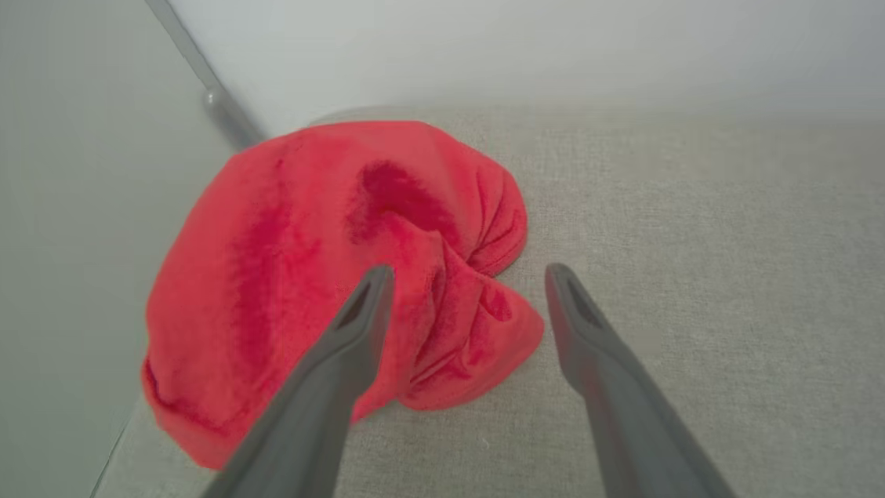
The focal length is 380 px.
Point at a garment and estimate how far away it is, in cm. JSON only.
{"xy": [297, 254], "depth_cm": 15.4}
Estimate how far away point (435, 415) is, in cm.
19.0
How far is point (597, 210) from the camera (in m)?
0.26
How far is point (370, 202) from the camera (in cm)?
15.9
